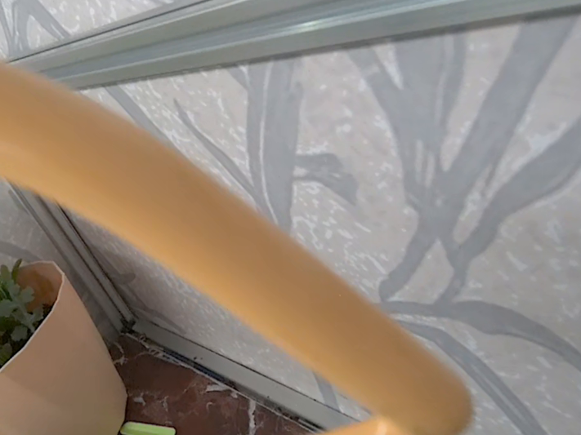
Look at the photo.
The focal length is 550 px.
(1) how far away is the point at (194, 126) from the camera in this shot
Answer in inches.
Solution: 16.7
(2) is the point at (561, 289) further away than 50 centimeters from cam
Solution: No
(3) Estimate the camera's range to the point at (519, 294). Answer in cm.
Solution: 34.4
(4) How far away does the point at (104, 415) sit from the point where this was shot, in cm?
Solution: 60.6
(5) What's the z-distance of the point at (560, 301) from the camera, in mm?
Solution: 330
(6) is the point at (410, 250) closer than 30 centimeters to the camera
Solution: No
